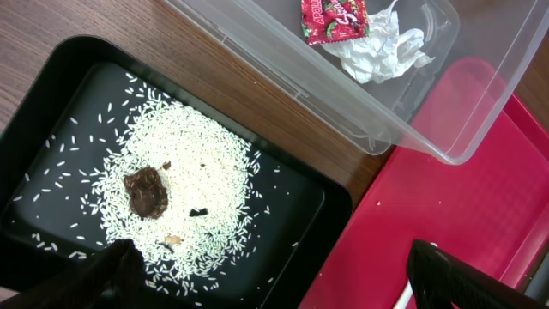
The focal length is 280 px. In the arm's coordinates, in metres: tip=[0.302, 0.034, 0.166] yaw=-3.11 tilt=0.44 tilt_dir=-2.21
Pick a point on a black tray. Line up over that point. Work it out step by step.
Black tray: pixel (81, 81)
Spot straight below the gripper: (222, 170)
Offset right in the image ≈ -0.110 m
Offset up in the image ≈ 0.076 m
Image right, in the arm's axes = (cos(yaw), sin(yaw)) = (cos(-3.11), sin(-3.11)) = (-1.000, -0.032)
Image up, in the arm's axes = (-sin(yaw), cos(yaw)) = (0.032, -1.000)
Move = offset right * image right + offset up * image up = -0.110 * (-1.000, -0.032) + 0.076 * (0.032, -1.000) = (0.112, -0.072) m
New position = tip + move = (0.302, 0.034) + (0.112, -0.072) = (0.414, -0.038) m
Length of the move = sqrt(0.112^2 + (-0.072)^2) = 0.133 m
Lined up to begin with (within 0.02 m)? 0.133 >= 0.02, so no
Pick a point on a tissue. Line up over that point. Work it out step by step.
Tissue: pixel (378, 57)
Spot straight below the gripper: (222, 170)
Offset right in the image ≈ 0.133 m
Offset up in the image ≈ 0.103 m
Image right, in the arm's axes = (cos(yaw), sin(yaw)) = (cos(-3.11), sin(-3.11)) = (-1.000, -0.032)
Image up, in the arm's axes = (-sin(yaw), cos(yaw)) = (0.032, -1.000)
Move = offset right * image right + offset up * image up = 0.133 * (-1.000, -0.032) + 0.103 * (0.032, -1.000) = (-0.130, -0.107) m
New position = tip + move = (0.302, 0.034) + (-0.130, -0.107) = (0.172, -0.073) m
Length of the move = sqrt((-0.130)^2 + (-0.107)^2) = 0.168 m
Lined up to begin with (within 0.02 m)? 0.168 >= 0.02, so no
